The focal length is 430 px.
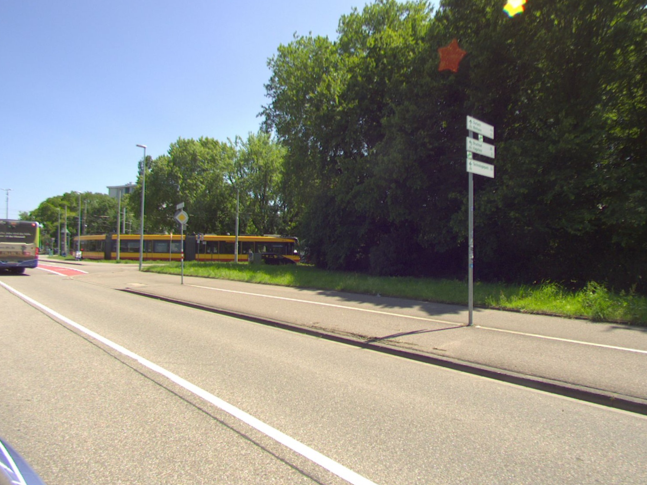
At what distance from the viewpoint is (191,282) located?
66.4 ft

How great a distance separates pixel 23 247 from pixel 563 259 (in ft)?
92.6

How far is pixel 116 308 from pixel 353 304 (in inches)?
253

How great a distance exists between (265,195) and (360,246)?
45.4 meters

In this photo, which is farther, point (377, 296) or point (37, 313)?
point (377, 296)

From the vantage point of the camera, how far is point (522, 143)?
15.0m

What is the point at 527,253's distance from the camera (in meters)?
22.1

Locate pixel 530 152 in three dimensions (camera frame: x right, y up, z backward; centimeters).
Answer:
(718, 303, -1456)

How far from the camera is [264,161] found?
6338cm

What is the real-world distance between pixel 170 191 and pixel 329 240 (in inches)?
1669

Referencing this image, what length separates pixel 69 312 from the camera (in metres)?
11.2

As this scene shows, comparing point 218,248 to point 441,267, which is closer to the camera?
point 441,267

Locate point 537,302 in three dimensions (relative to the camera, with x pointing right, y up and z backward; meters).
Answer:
(4.93, -1.34, -9.67)

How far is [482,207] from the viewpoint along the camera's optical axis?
14.1m

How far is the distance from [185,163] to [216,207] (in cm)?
803

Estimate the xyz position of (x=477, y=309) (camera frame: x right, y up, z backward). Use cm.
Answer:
(368, -156, -1013)

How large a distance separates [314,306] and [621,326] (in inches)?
267

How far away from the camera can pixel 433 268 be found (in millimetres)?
26858

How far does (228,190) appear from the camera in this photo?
226 ft

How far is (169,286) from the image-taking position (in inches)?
728

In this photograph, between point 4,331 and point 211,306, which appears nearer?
point 4,331

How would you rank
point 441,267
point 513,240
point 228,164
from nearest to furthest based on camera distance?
point 513,240 → point 441,267 → point 228,164

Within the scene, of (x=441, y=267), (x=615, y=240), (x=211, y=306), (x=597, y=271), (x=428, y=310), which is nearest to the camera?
(x=428, y=310)
